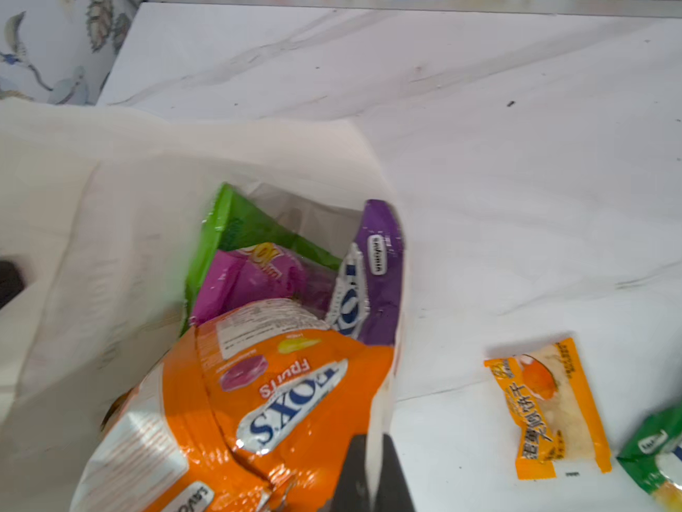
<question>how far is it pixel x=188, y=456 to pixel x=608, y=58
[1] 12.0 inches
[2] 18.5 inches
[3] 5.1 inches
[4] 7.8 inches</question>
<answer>[2]</answer>
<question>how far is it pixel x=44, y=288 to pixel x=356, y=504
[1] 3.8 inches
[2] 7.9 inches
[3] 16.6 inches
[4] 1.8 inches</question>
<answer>[2]</answer>
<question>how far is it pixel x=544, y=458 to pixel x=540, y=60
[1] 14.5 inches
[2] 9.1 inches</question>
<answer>[1]</answer>
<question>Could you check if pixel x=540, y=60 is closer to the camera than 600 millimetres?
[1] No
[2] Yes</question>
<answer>[2]</answer>
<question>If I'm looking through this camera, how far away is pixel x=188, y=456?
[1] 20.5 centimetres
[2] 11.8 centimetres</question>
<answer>[2]</answer>
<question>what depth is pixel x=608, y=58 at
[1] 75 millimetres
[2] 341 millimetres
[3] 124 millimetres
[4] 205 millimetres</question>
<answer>[2]</answer>
